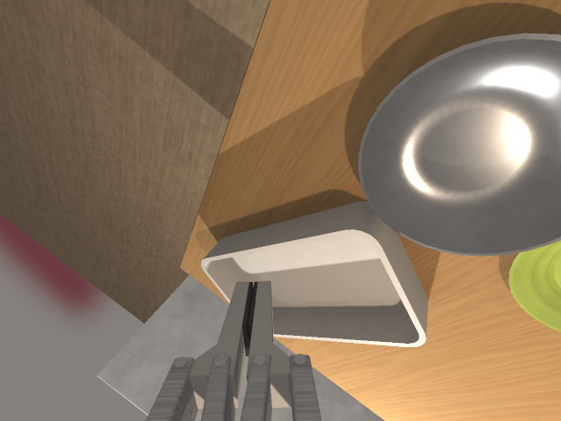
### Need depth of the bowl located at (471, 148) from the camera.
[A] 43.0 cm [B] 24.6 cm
[B] 24.6 cm

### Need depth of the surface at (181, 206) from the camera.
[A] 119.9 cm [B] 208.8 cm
[B] 208.8 cm

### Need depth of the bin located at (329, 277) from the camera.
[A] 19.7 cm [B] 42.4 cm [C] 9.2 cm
[B] 42.4 cm

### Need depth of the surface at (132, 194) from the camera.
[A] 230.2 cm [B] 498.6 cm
[A] 230.2 cm

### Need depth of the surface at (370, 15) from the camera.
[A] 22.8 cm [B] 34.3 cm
[A] 22.8 cm

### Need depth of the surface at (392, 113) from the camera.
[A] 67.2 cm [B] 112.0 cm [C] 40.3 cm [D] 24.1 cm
[D] 24.1 cm

